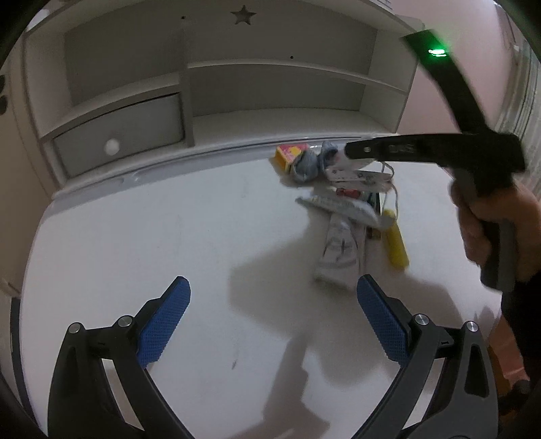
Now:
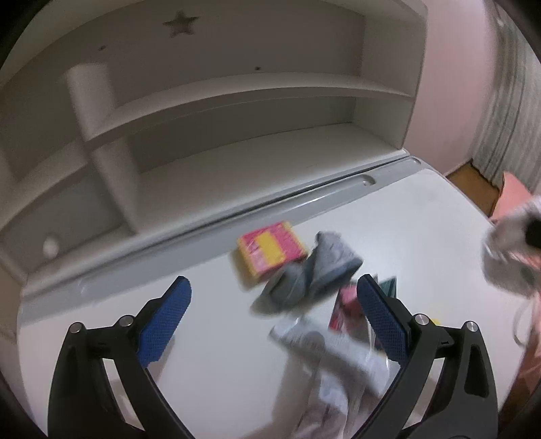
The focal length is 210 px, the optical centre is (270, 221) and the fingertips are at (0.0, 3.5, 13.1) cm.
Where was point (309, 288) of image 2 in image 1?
[324, 169]
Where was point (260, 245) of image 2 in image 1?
[291, 151]
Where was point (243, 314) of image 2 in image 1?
[276, 187]
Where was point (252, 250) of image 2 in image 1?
[286, 152]
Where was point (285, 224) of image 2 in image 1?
[308, 145]
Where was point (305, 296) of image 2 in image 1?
[321, 173]
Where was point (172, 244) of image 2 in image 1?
[225, 152]
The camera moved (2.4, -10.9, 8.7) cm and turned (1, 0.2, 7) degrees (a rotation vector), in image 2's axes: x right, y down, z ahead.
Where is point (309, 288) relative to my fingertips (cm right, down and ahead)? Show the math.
Same point in image 1: (324, 169)
Lens distortion: small
Corrected for the turn = (324, 169) rotated by (-1, -0.2, -7) degrees = (317, 167)
Disparity in y = 167 - 288 = -121 px
Pixels from centre = 167 - 221 = -54 px
Depth = (focal length * move down - pixels from centre * move ahead) / disparity = (210 * (-10.9) - (-54) * 8.7) / (-121) = (-2289 - (-469.8)) / (-121) = -1819.2 / (-121) = 15.0 cm
Right of the camera: about 2.9 cm
Down from the camera: about 5.1 cm
Offset = (right, down, depth) - fingertips = (2.9, 5.1, 15.0) - (0.0, 3.5, 13.1) = (2.9, 1.6, 1.9) cm
Between the fingers? no
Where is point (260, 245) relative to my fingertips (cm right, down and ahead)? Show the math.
Same point in image 1: (291, 151)
Lens distortion: small
Corrected for the turn = (291, 151) rotated by (-1, -0.2, -7) degrees = (282, 153)
Disparity in y = 153 - 245 = -92 px
Pixels from centre = 153 - 221 = -68 px
Depth = (focal length * move down - pixels from centre * move ahead) / disparity = (210 * (-10.9) - (-68) * 8.7) / (-92) = (-2289 - (-591.6)) / (-92) = -1697.4 / (-92) = 18.4 cm
Right of the camera = (x - centre x) * depth / focal length = (260 - 270) * 18.4 / 210 = -0.9 cm
Down from the camera = (y - centre y) * depth / focal length = (245 - 221) * 18.4 / 210 = 2.1 cm
Offset = (right, down, depth) - fingertips = (-0.9, 2.1, 18.4) - (0.0, 3.5, 13.1) = (-0.9, -1.4, 5.3) cm
Between the fingers? no
